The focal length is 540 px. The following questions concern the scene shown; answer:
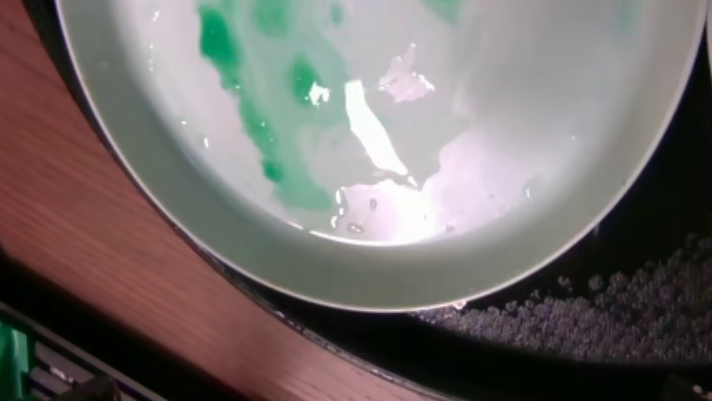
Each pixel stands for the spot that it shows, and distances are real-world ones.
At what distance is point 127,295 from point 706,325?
24.7 cm

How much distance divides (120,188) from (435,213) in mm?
143

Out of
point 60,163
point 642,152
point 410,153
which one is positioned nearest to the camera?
point 642,152

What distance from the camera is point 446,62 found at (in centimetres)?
16.2

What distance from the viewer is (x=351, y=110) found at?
180 millimetres

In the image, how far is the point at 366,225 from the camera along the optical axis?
19.4 cm

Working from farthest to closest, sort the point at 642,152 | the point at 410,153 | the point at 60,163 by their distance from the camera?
the point at 60,163, the point at 410,153, the point at 642,152

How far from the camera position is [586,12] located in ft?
0.468

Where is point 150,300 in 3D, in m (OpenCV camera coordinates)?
(-0.099, 0.048, 0.263)

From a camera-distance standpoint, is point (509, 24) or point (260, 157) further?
point (260, 157)

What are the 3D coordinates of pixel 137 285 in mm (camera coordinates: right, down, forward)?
(-105, 41, 262)

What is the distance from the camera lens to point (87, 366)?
27.4 centimetres

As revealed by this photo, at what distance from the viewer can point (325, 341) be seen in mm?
203

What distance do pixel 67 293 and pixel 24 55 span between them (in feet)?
0.400

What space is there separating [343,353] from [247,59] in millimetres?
112

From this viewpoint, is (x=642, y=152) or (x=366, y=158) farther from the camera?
(x=366, y=158)

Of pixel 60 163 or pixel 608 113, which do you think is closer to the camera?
pixel 608 113

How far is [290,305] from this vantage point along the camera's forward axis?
20.6cm

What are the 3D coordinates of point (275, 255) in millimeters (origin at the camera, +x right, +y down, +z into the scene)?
(-30, 20, 201)

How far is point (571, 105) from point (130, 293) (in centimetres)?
21.9

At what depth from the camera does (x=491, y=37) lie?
15.5cm

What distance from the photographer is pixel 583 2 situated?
14.2cm

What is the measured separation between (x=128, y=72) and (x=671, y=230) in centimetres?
18.7
